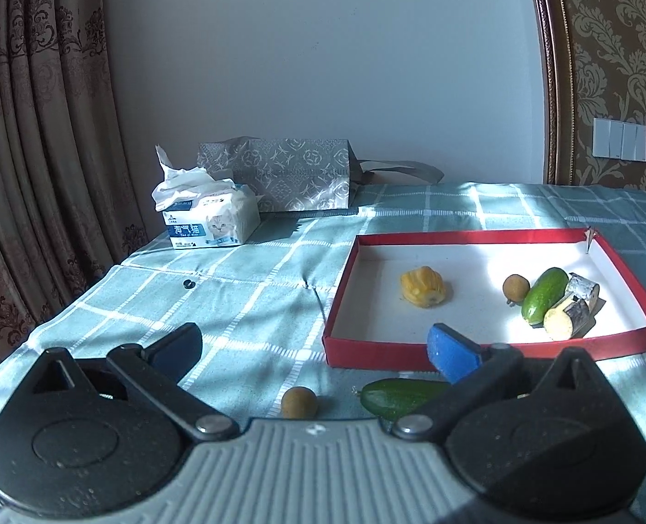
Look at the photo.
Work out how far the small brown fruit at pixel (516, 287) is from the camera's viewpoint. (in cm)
Its depth is about 28.9 cm.
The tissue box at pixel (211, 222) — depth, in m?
I'd say 0.484 m.
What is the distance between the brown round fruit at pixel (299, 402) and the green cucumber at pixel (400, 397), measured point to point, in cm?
Just about 6.8 cm.
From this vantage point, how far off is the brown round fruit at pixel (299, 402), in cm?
Approximately 22.1 cm.
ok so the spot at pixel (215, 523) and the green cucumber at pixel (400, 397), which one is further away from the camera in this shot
That would be the green cucumber at pixel (400, 397).
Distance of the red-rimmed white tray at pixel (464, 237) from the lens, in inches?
That's 15.1 in.
